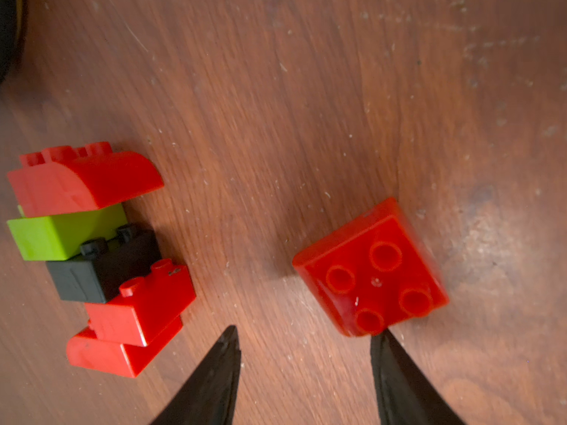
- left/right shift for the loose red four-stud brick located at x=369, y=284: right by 1.9 cm
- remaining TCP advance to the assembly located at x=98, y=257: 2.2 cm
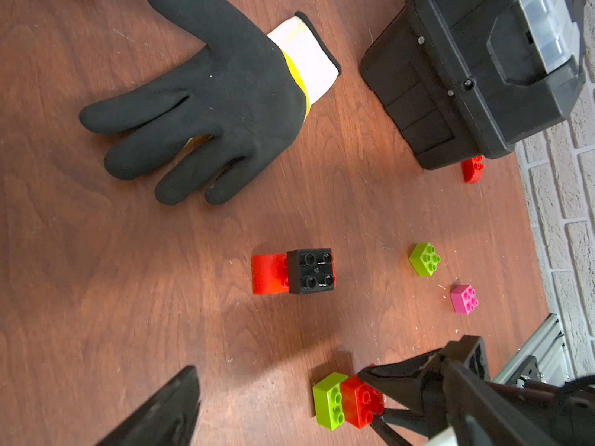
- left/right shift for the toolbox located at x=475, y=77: right by 16.4 cm
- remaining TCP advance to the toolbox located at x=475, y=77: 25.1 cm
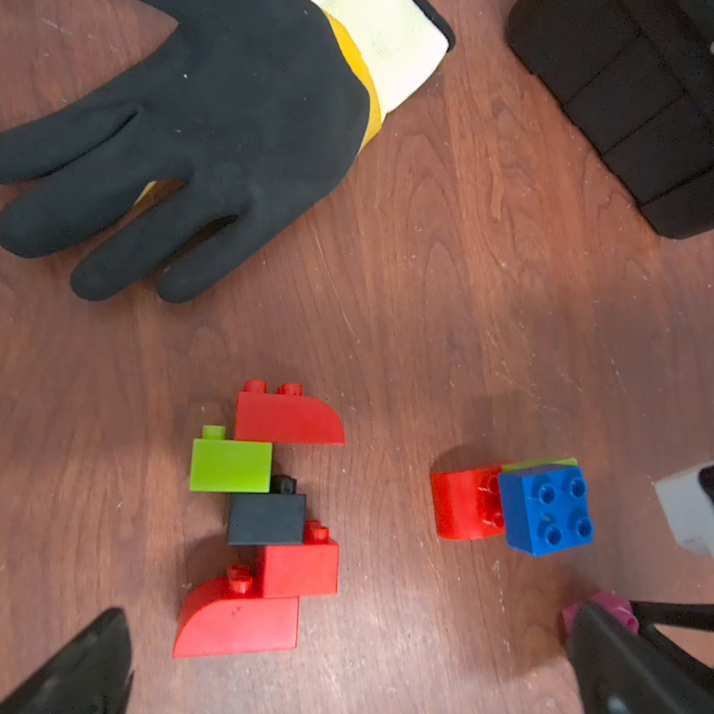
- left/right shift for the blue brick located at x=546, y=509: right by 8.2 cm
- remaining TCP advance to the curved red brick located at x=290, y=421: 9.9 cm
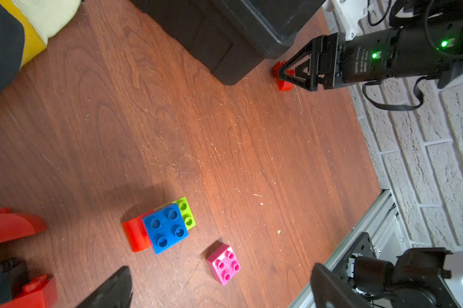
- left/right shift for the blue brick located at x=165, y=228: left by 5.1 cm
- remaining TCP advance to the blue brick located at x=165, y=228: 5.9 cm
